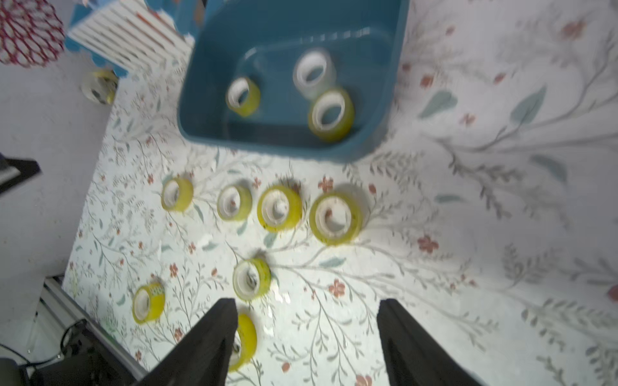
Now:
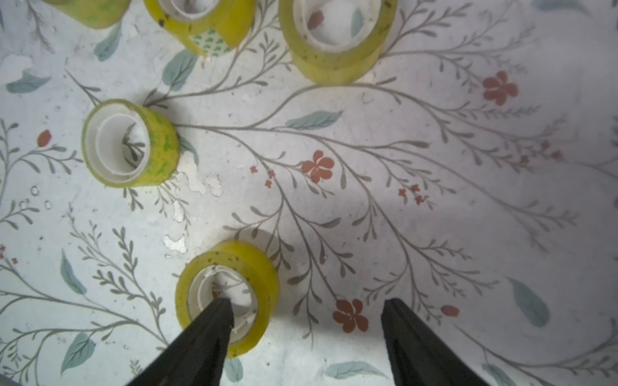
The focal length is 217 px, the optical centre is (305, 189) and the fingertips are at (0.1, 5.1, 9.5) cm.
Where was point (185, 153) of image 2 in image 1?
[273, 280]
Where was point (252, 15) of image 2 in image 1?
[300, 214]
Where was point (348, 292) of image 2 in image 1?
[362, 369]
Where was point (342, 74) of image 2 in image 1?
[340, 245]
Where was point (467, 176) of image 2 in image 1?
[420, 296]
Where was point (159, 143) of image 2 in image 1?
[262, 277]
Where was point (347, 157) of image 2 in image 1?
[351, 283]
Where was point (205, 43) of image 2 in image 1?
[281, 231]
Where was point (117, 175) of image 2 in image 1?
[245, 294]
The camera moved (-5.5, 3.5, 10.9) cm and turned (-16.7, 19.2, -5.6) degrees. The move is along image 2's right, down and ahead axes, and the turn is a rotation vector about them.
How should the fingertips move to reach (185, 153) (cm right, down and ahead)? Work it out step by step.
Match in image 1: (273, 280)
Lens distortion: small, but non-square pixels can throw off triangulation
Depth by eye ~ 11.9 cm
Right of the camera ~ -6.6 cm
Down from the camera ~ -1.8 cm
From the fingertips = (right, down, depth) - fingertips = (-6.6, -1.8, 11.9) - (0.1, 5.1, 9.5) = (-6.7, -6.9, 2.4) cm
Between the fingers? no
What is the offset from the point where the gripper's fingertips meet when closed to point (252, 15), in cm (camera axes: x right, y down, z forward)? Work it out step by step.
Match in image 1: (300, 214)
Lens distortion: small, but non-square pixels can throw off triangulation
Depth by eye ~ 10.8 cm
Right of the camera ~ -2.7 cm
Down from the camera ~ -8.1 cm
From the fingertips = (right, down, depth) - fingertips = (-2.7, -8.1, 10.8) - (0.1, 5.1, 9.5) = (-2.8, -13.2, 1.3) cm
Between the fingers? no
